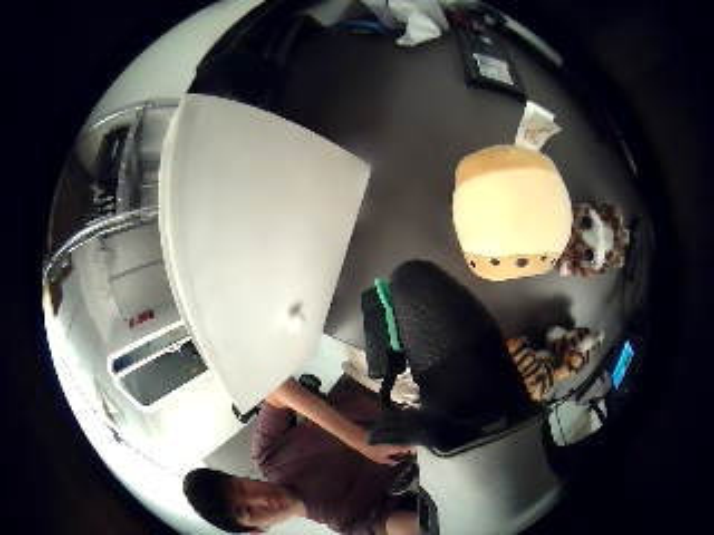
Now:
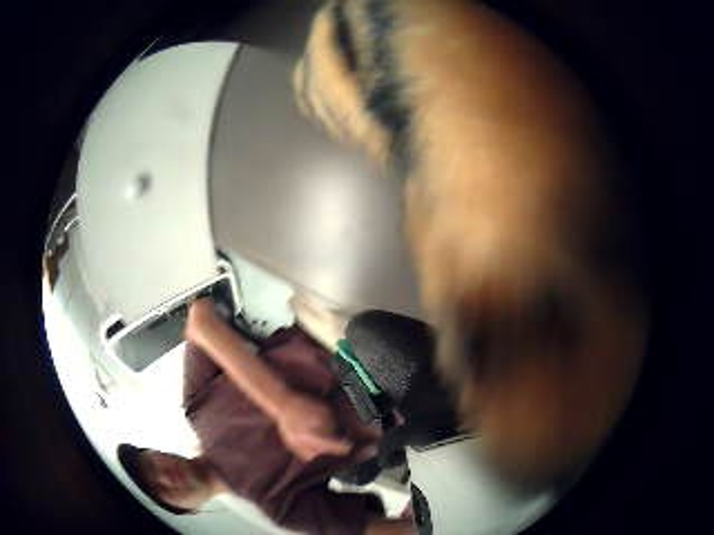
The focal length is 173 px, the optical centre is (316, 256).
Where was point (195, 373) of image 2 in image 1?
[276, 425]
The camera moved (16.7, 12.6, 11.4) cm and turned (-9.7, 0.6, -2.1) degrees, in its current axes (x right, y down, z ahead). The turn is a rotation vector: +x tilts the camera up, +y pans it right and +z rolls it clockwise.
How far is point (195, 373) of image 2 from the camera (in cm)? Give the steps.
Match in image 1: (276, 425)
Lens distortion: too large to triangulate
Depth by eye: about 31.8 cm
